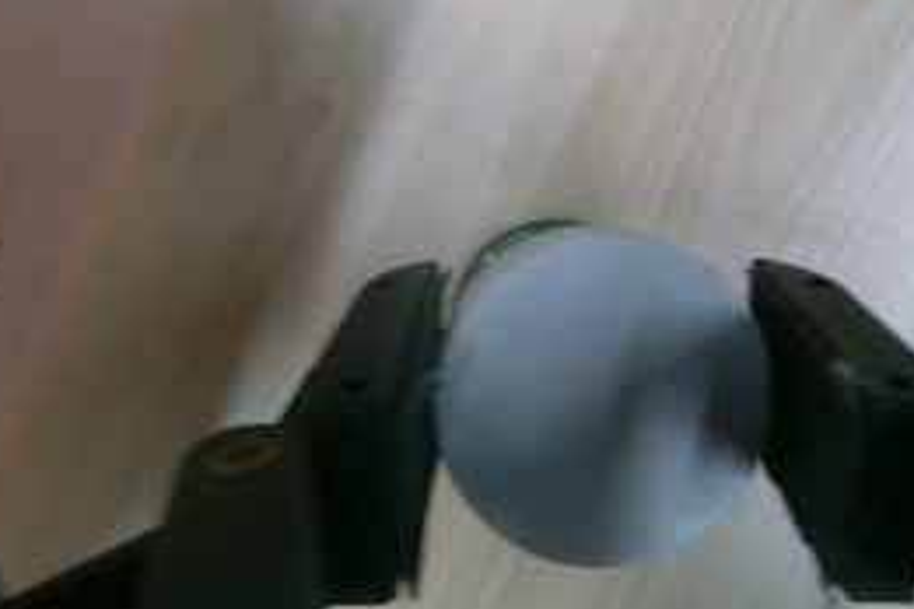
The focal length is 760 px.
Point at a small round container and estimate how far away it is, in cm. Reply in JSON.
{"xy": [600, 404], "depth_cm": 8.9}
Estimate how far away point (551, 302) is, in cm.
8.9
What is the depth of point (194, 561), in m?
0.057
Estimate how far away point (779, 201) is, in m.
0.146
